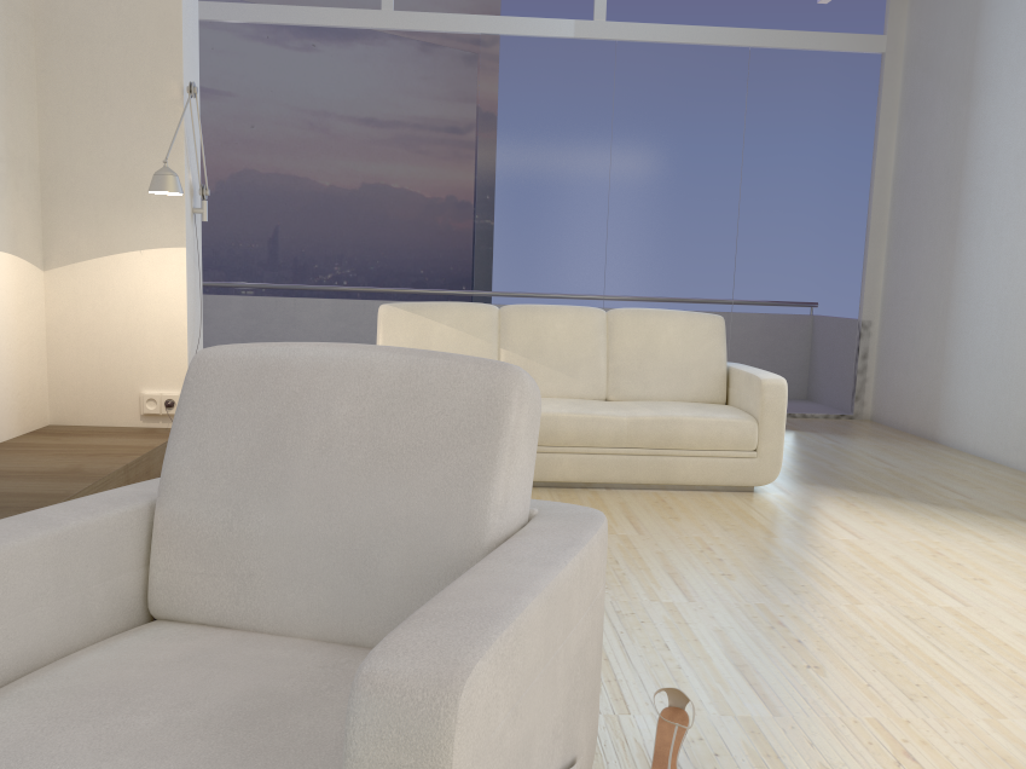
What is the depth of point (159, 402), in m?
5.523
